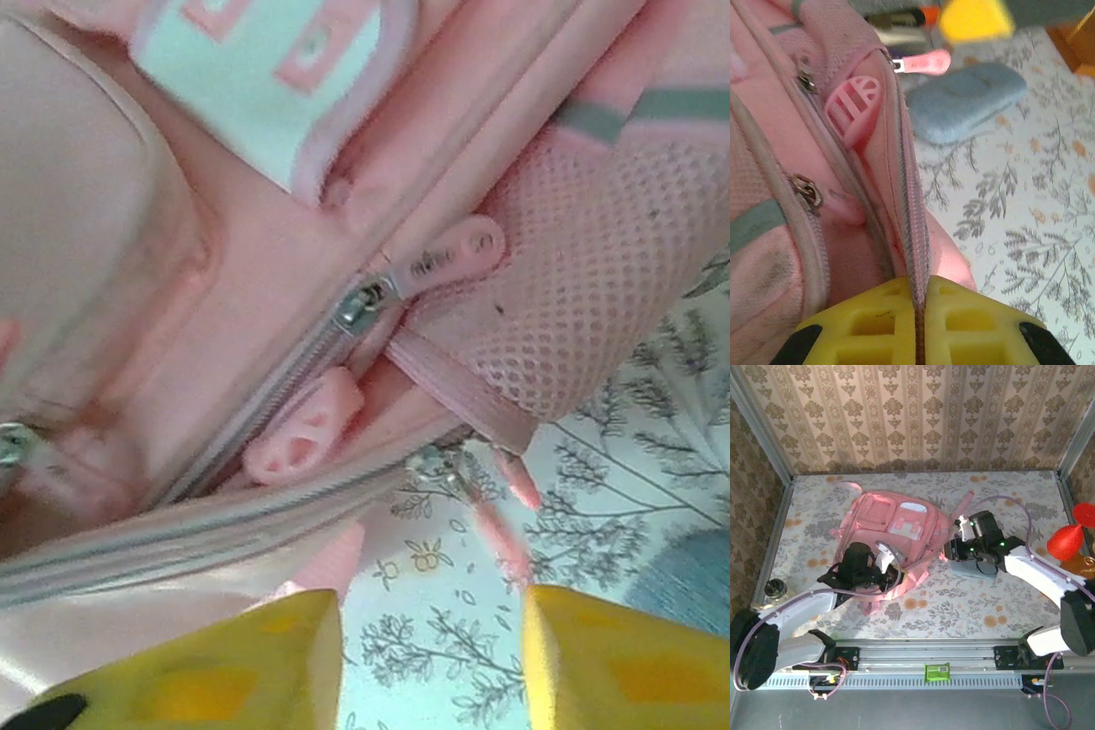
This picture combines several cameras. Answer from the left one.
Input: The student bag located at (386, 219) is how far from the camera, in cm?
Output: 17.5 cm
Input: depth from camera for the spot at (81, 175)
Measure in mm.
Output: 210 mm
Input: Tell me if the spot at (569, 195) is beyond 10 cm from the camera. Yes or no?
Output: yes
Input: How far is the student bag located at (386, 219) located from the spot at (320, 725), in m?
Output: 0.126 m
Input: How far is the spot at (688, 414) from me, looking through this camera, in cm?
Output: 18.9 cm
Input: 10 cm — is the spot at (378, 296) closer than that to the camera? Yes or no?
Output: no
